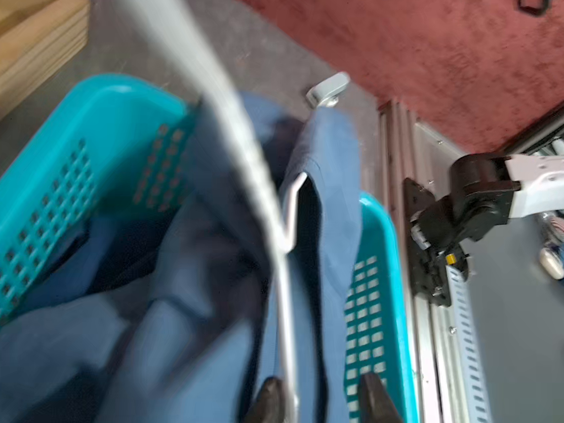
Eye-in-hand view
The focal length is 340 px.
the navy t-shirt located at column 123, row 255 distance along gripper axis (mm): 120
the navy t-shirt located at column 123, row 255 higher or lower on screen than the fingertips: higher
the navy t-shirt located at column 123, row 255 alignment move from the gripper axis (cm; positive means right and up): (-12.9, -4.3)
